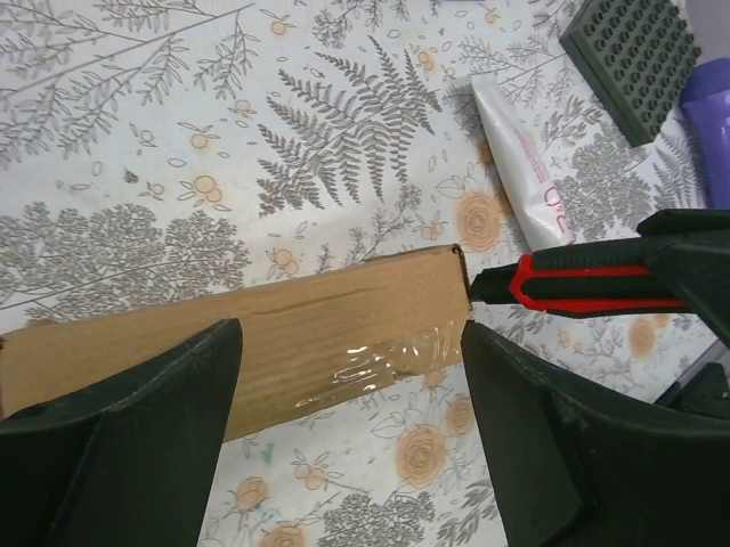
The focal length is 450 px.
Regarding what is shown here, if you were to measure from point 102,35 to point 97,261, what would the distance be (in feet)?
0.38

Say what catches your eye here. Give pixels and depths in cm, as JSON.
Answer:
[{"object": "taped brown cardboard box", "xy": [297, 319], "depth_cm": 17.0}]

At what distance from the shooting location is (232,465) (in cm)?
24.9

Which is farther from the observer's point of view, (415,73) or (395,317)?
(415,73)

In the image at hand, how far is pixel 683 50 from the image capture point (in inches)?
16.50

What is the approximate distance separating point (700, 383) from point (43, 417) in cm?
55.8

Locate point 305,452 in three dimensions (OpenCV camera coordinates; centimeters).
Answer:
(-3.1, 10.5, 26.8)

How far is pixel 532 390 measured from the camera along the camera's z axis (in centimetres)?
9.3

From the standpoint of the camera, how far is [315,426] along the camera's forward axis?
271mm

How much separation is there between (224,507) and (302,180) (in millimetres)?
193

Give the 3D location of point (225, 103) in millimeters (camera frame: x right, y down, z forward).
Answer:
(-74, -99, 253)

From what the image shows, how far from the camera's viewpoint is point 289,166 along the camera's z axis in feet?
0.88

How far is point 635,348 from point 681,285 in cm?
30.0

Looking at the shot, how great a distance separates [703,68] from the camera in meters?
0.43

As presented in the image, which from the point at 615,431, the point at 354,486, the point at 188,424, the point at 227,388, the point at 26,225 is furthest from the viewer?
the point at 354,486

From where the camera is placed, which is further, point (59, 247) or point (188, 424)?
point (59, 247)

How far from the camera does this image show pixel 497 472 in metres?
0.12

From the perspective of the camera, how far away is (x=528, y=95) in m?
0.36
